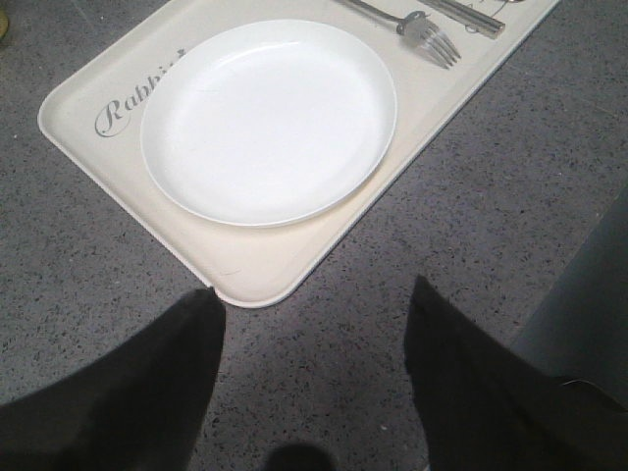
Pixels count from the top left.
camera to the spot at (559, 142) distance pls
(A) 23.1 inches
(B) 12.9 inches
B
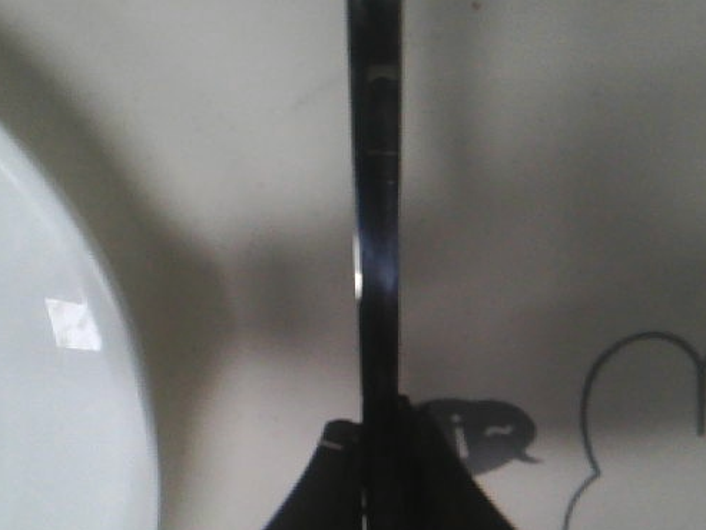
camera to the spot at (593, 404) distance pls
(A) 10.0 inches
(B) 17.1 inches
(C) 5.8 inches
C
